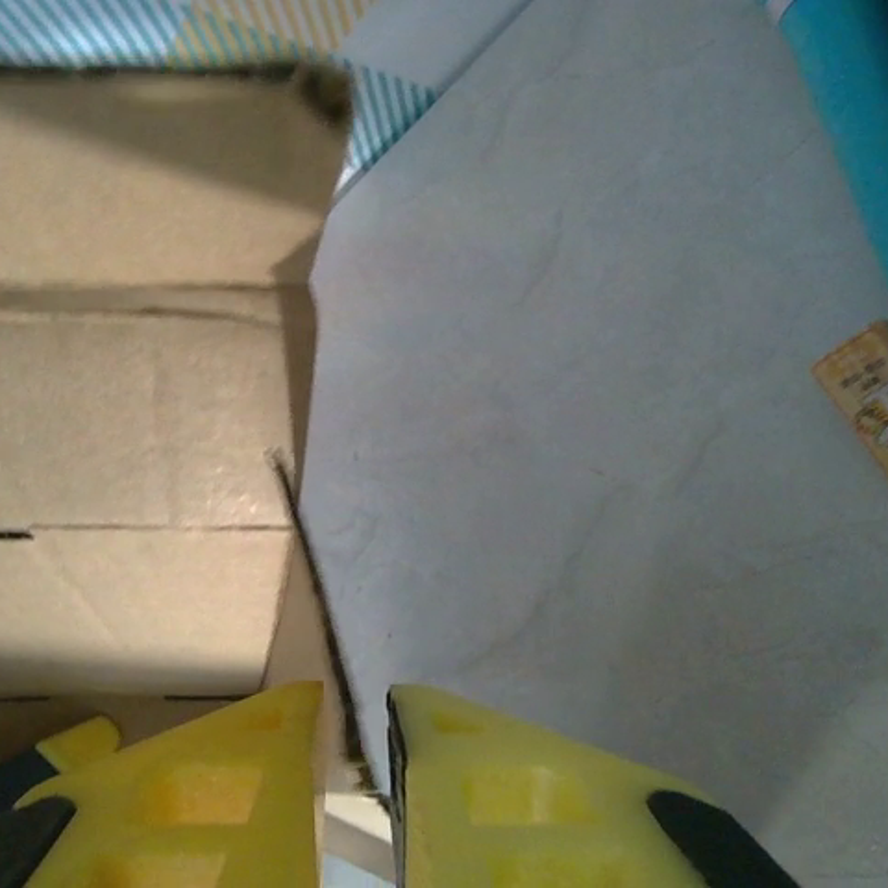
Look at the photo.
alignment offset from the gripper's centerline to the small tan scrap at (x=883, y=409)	Right 19.0 cm, down 2.9 cm
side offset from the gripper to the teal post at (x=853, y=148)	Right 17.2 cm
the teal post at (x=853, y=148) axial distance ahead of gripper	20.0 cm
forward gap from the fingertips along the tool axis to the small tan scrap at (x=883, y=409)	17.0 cm
